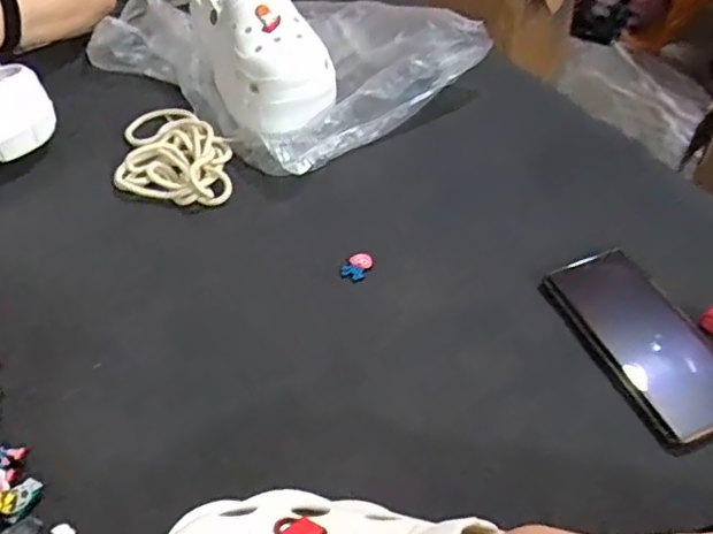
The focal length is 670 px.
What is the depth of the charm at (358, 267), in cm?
55.8
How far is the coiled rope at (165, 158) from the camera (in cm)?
66.3
